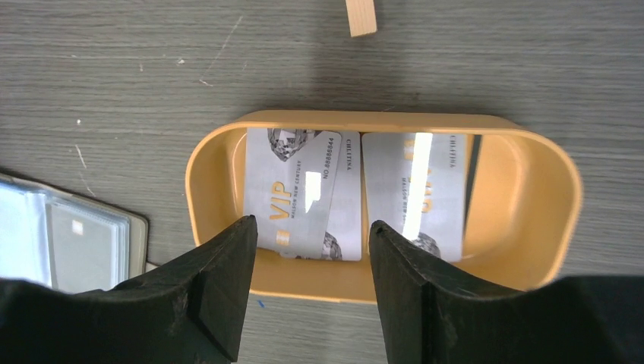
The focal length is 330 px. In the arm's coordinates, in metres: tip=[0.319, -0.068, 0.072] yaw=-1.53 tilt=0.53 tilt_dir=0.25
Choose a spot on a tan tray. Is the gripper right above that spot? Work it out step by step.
Tan tray: pixel (547, 197)
Spot straight below the gripper: (323, 187)
Offset right in the image: about 0.116 m
Offset up in the image: about 0.006 m, ignoring height (the point only appears below the landing spot because of the viewpoint)
Image right, in the arm's axes = (cos(yaw), sin(yaw)) = (cos(-1.53), sin(-1.53)) = (0.041, -0.999)
Image up, in the arm's axes = (-sin(yaw), cos(yaw)) = (0.999, 0.041)
Move = offset right * image right + offset up * image up = 0.116 * (0.041, -0.999) + 0.006 * (0.999, 0.041) = (0.011, -0.116) m
New position = tip + move = (0.319, -0.068) + (0.011, -0.116) = (0.330, -0.184) m
Length of the move = sqrt(0.011^2 + (-0.116)^2) = 0.117 m
Lined up (within 0.02 m)? 0.117 >= 0.02, so no
